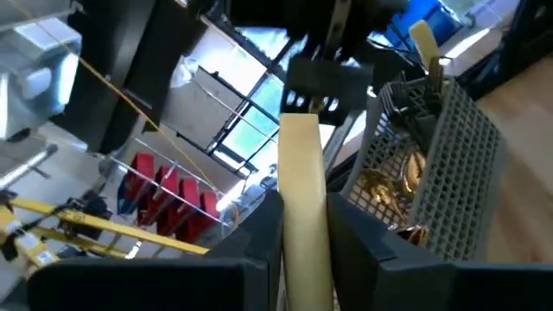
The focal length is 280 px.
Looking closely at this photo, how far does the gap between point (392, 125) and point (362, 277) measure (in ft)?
1.215

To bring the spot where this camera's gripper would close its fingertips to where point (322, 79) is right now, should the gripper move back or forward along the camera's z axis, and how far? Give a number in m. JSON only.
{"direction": "forward", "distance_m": 0.094}

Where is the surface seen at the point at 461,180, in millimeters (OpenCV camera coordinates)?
(218, 26, 331)

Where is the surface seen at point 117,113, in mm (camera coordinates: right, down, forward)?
(-2030, -563, 3499)

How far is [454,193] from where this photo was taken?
12.65 inches

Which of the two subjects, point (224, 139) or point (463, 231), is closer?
point (463, 231)

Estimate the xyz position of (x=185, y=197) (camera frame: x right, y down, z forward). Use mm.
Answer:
(-1172, 490, 3494)

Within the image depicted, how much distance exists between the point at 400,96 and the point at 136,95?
3.652 metres

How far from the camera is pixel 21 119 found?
122.54 inches

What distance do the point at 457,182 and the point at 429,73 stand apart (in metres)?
0.135

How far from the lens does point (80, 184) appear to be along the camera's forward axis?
11.335 ft

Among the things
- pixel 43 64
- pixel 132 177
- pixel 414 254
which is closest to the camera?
pixel 414 254

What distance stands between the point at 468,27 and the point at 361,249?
7.842 ft

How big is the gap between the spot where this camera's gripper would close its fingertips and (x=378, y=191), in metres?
0.270

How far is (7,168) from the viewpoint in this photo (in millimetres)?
2999

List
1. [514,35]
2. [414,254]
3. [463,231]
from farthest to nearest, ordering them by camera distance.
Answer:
[514,35]
[463,231]
[414,254]

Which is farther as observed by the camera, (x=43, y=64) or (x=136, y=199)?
(x=136, y=199)

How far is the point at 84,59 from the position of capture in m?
3.222

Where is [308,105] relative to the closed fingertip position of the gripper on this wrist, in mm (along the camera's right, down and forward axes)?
(13, -61, 114)

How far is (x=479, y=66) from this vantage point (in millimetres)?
492

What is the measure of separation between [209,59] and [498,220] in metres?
3.185

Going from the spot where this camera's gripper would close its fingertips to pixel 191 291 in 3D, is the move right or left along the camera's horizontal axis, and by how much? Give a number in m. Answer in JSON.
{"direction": "left", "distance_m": 0.021}

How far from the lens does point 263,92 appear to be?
10.753ft

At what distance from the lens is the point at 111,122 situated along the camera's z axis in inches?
139.49

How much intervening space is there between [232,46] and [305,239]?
322.7 centimetres

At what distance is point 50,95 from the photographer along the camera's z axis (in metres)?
3.175
